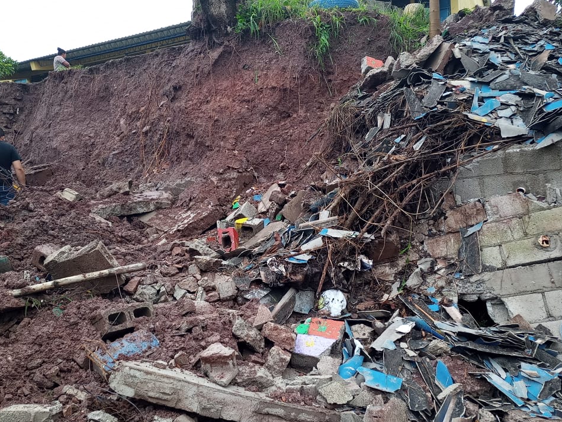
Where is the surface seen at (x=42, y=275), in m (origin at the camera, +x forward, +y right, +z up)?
(4.62, -2.29, -0.62)

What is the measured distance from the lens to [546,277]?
14.0 feet

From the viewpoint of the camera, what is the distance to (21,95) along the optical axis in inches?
479

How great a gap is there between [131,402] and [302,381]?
1201 mm

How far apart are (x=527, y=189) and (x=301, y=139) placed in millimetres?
3745

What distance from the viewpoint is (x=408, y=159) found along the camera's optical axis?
4868mm

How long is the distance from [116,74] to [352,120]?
6.56 metres

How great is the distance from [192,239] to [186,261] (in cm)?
100

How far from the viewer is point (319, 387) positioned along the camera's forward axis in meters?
3.39

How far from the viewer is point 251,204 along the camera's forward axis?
6.41 metres

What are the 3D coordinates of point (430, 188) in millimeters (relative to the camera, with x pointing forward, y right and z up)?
(4864, 1506, 230)

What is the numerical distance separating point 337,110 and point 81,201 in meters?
3.99

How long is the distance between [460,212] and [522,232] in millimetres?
566

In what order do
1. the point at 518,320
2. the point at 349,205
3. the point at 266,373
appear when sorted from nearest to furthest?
the point at 266,373, the point at 518,320, the point at 349,205

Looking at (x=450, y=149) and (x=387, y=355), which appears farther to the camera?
(x=450, y=149)

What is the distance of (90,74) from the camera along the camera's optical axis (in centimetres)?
1107

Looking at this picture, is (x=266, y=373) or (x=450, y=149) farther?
(x=450, y=149)

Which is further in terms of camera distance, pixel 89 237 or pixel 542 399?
pixel 89 237

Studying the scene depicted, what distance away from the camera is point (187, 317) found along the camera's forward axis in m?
4.03

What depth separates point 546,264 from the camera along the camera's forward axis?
14.1 feet

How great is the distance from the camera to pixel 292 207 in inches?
225

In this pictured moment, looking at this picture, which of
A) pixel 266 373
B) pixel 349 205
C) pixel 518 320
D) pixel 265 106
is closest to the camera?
pixel 266 373

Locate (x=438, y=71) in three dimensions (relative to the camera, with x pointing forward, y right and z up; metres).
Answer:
(6.06, 1.98, 1.75)
